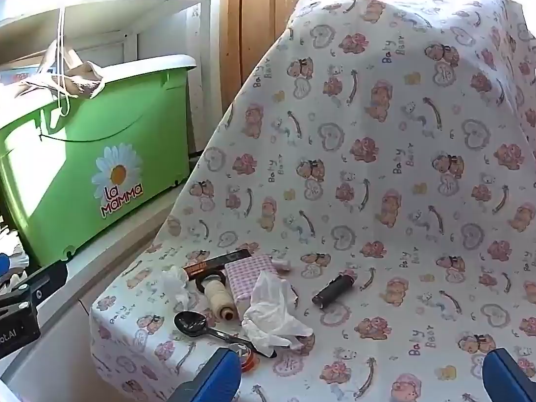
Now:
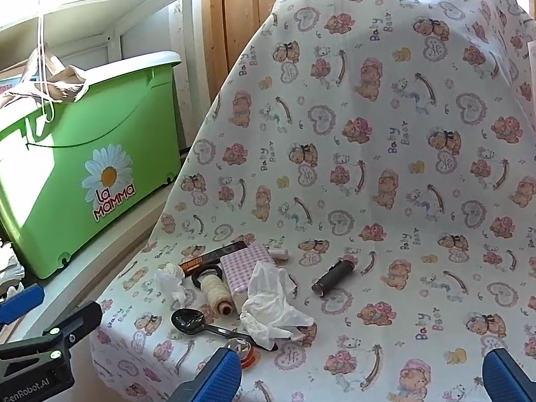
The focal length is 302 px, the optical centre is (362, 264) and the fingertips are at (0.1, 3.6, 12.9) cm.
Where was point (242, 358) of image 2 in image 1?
[241, 362]
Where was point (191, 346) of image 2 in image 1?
[193, 348]
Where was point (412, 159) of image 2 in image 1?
[416, 180]
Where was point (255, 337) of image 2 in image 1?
[255, 343]
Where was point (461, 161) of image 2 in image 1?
[463, 185]
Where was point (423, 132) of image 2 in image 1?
[428, 155]
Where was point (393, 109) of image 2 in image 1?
[400, 131]
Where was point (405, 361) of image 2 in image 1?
[398, 374]
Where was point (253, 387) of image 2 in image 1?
[250, 391]
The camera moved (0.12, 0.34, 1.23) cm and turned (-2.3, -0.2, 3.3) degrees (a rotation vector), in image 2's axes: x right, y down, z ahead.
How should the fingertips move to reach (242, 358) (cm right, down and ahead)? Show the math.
In image 1: (241, 362)
Lens distortion: too large to triangulate
Estimated depth ~ 21.8 cm
Right of the camera ~ -9.6 cm
Down from the camera ~ 7.5 cm
Offset = (right, down, depth) - fingertips = (-9.6, 7.5, 21.8) - (0.1, 3.6, 12.9) = (-9.7, 3.9, 8.9) cm
Between the fingers? no
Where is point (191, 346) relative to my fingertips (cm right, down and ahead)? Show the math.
In image 1: (193, 348)
Lens distortion: noticeable, but triangulation still works here
Corrected for the turn = (193, 348) rotated by (2.3, 0.2, -3.3) degrees = (201, 344)
Parallax in x = 201 - 191 = 10 px
Pixels from centre = 201 - 362 = -161 px
Depth = (focal length * move right - pixels from centre * move ahead) / parallax = (302 * 0.12 - (-161) * 1.23) / 10 = (36.24 - (-198.03)) / 10 = 234.27 / 10 = 23.4 cm
Right of the camera ~ -15.4 cm
Down from the camera ~ 7.5 cm
Offset = (right, down, depth) - fingertips = (-15.4, 7.5, 23.4) - (0.1, 3.6, 12.9) = (-15.5, 3.9, 10.5) cm
Between the fingers? no
